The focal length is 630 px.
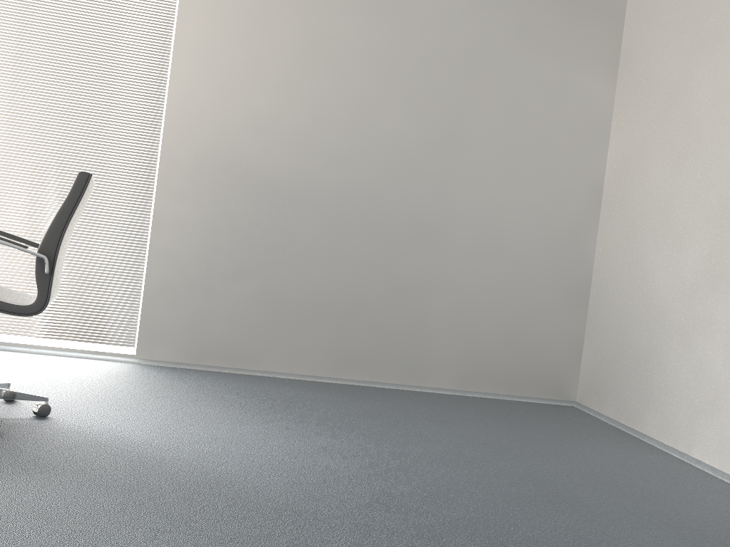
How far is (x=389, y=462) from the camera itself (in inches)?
105

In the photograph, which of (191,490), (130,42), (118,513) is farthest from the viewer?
(130,42)

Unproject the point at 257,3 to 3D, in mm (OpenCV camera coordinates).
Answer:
(-714, -1799, 4205)

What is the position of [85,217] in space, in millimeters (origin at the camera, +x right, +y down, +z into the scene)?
(-1834, -368, 4153)

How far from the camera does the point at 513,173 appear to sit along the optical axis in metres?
4.48

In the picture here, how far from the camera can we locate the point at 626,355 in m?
4.04

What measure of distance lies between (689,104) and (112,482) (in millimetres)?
3597

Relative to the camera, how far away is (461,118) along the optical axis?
4421 mm

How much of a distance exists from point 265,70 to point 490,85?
1565 mm

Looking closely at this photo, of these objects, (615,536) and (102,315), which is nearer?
(615,536)

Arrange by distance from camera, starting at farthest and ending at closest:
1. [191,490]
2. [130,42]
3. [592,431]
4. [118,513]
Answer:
[130,42], [592,431], [191,490], [118,513]

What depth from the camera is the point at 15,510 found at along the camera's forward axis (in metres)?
1.78

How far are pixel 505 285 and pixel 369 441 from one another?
196cm

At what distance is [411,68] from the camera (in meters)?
4.36

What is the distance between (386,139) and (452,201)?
62cm

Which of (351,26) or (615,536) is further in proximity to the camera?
(351,26)

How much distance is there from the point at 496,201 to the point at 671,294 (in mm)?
1334

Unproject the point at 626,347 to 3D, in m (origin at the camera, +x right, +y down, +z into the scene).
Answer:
(1.67, 0.48, 4.04)

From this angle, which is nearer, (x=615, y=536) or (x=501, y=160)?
(x=615, y=536)

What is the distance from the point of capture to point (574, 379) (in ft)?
15.1

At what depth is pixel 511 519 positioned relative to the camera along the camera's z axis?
2182 mm

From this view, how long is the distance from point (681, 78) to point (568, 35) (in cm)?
99

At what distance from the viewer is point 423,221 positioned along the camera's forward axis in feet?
14.4
